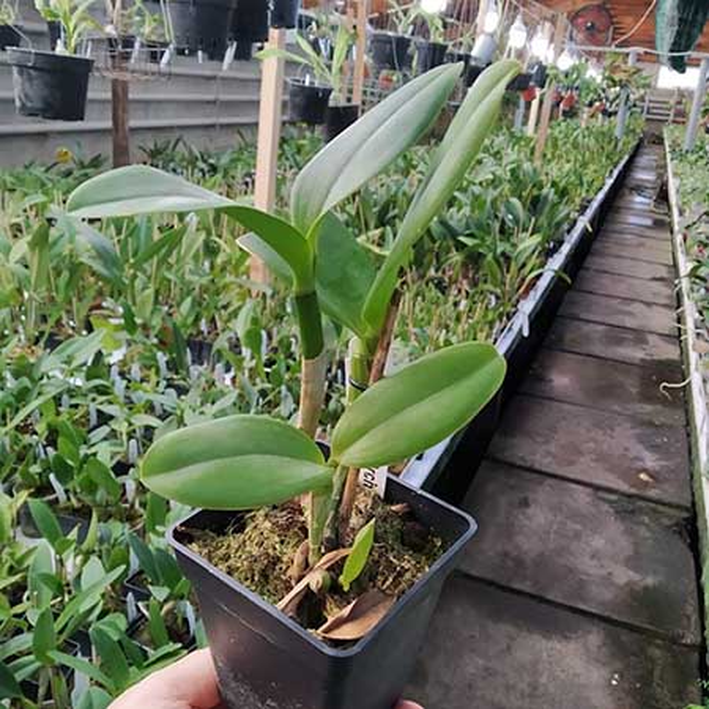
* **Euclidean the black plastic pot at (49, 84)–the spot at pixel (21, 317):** 50 centimeters
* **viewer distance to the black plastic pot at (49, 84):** 219 centimeters
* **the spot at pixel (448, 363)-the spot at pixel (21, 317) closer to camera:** The spot at pixel (448, 363)
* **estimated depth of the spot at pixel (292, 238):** 108 centimeters
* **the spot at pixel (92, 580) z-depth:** 139 centimeters
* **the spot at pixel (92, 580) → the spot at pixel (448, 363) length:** 57 centimeters
